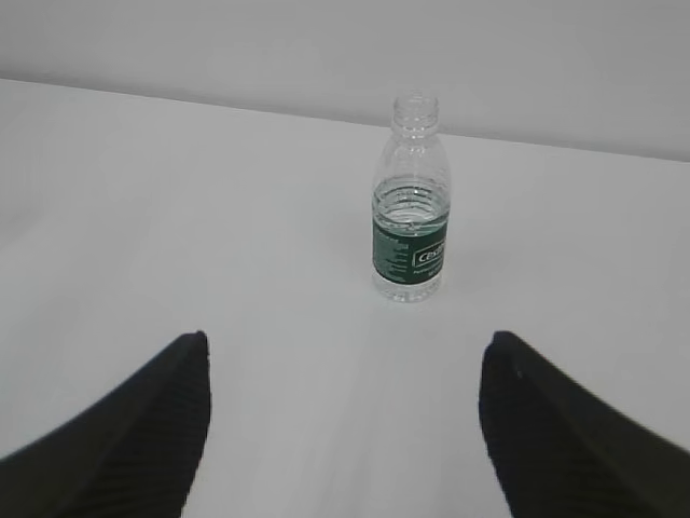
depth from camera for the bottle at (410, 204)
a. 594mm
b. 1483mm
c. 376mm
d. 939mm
c
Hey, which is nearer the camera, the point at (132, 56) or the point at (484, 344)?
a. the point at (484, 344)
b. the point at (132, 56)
a
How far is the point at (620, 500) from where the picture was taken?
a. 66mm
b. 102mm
a
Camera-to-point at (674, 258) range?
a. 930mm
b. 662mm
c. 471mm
c
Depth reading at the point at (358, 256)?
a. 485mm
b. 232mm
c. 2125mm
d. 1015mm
a
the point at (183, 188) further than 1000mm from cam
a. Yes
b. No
b
